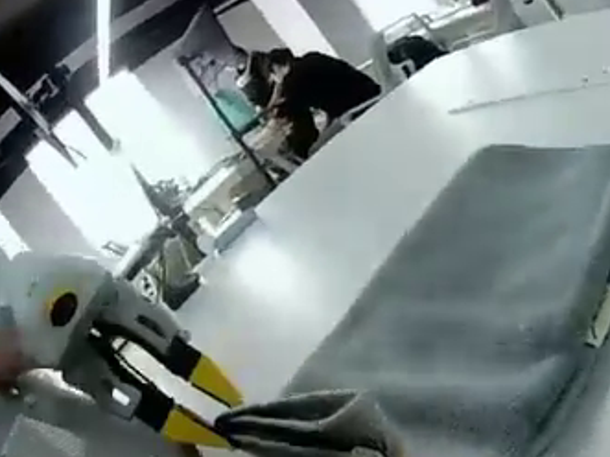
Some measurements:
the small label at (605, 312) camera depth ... 14.8cm
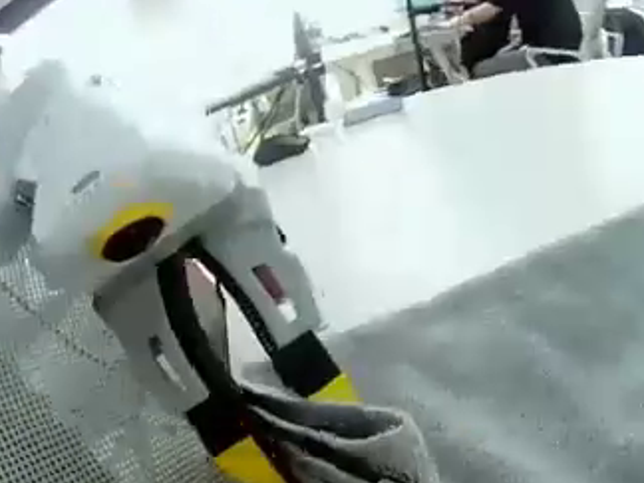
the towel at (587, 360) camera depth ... 18.7cm
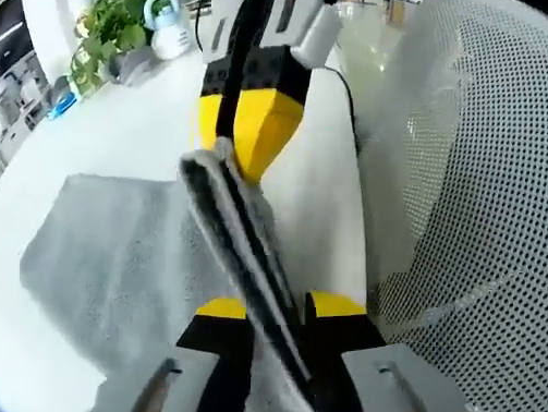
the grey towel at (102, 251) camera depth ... 16.9cm
